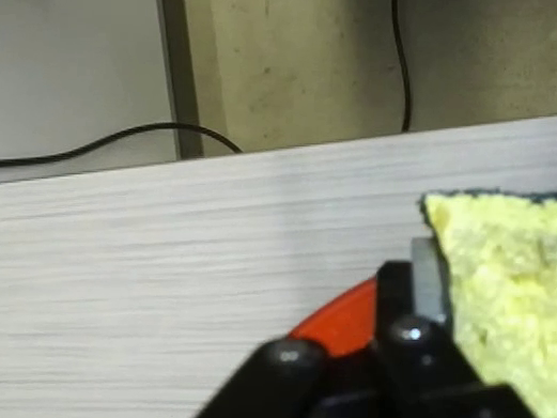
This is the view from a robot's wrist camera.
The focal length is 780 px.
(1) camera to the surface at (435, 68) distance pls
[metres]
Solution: Roughly 1.121 metres from the viewpoint.
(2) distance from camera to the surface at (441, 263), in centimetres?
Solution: Close to 15.1 centimetres.
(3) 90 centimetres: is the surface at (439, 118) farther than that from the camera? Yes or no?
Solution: Yes.
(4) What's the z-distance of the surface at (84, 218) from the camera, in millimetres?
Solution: It's about 258 millimetres away.
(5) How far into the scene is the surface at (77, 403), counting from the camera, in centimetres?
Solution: I'd say 26.7 centimetres.
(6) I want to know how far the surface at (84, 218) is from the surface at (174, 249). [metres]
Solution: Looks like 0.034 metres.
